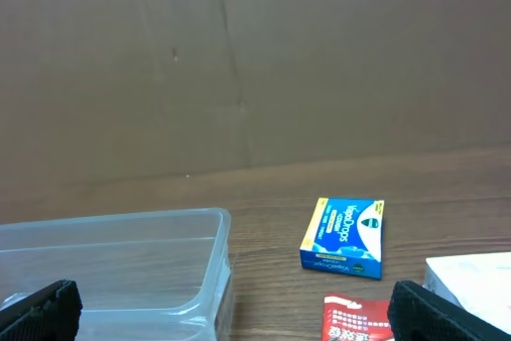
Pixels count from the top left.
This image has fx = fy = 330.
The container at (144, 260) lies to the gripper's left.
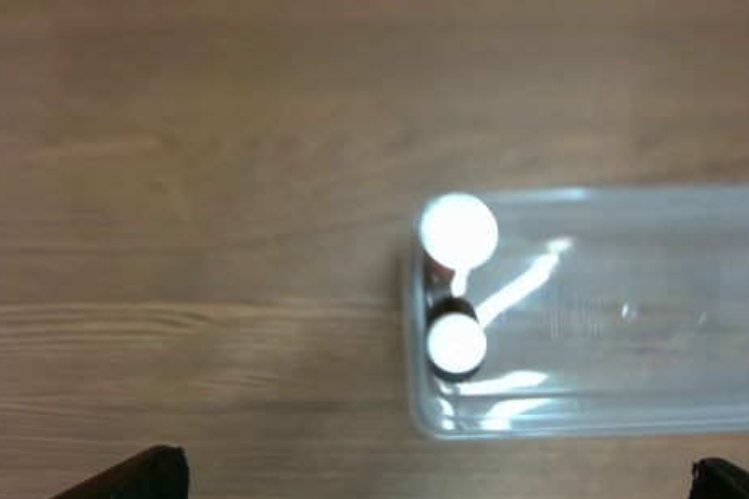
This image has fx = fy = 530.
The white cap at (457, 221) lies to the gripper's right.
